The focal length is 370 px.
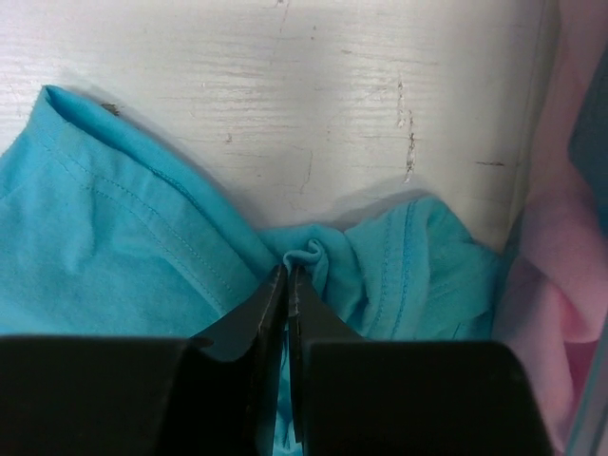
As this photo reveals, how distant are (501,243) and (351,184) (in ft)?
0.22

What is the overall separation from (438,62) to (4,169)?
161mm

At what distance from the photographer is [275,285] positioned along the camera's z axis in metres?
0.12

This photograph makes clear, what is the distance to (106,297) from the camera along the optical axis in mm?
143

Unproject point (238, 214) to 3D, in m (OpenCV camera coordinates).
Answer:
(-0.025, -0.008, 0.144)

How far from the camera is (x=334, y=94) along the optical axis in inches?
5.22

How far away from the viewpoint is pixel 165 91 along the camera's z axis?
0.13 metres

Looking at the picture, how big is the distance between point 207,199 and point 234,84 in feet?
0.14

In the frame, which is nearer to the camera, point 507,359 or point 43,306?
point 507,359

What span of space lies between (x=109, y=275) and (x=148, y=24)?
0.09m

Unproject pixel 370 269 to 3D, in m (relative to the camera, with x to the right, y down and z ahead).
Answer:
(0.024, 0.013, 0.136)

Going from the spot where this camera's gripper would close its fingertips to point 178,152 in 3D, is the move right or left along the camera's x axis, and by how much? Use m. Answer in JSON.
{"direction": "left", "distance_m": 0.041}

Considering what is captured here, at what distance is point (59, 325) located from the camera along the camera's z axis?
14.3cm

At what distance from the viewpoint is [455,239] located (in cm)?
14.6

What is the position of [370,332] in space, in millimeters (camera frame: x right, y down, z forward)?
(24, 36, 136)

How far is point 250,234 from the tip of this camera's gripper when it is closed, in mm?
23

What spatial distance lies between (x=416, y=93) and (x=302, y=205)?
0.06 m

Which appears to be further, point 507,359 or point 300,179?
point 300,179

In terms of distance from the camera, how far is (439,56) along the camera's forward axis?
0.13 m

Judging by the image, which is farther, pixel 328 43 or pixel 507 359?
pixel 328 43

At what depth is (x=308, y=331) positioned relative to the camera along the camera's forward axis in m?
0.09

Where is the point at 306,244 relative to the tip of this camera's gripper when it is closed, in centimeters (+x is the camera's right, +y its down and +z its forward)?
(0.7, -1.2, -0.4)

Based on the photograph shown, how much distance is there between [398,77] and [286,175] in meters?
0.05

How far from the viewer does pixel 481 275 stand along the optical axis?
0.484ft

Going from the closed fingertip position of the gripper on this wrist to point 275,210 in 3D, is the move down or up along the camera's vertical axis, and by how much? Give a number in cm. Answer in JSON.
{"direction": "up", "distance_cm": 2.6}
